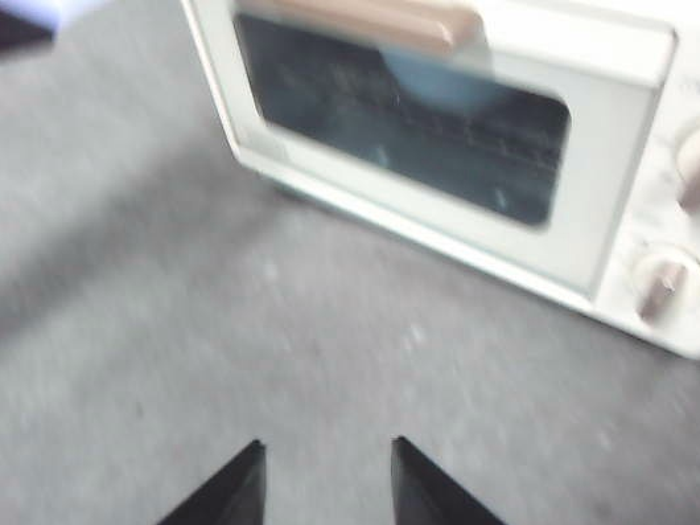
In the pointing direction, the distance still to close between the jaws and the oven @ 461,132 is 0.239 m.
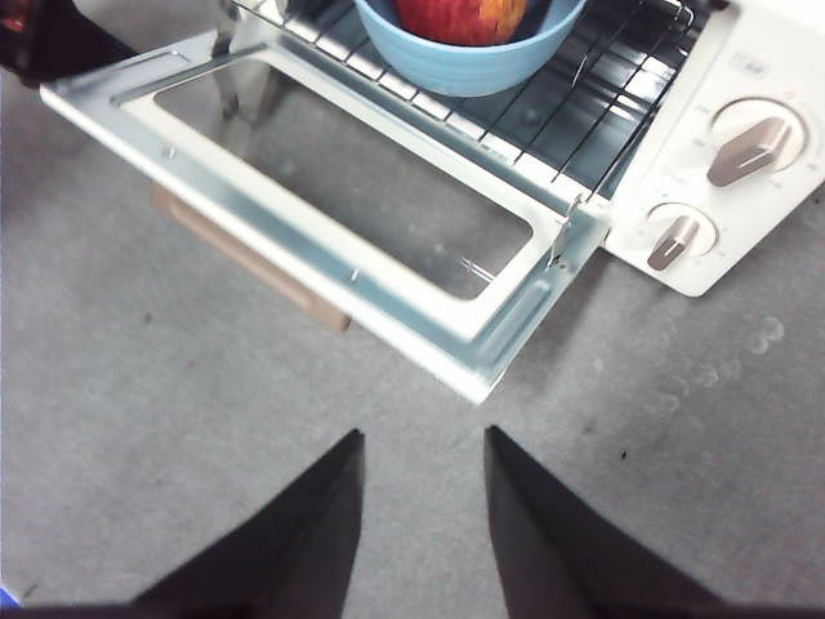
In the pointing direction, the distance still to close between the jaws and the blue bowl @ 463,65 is 0.183 m.
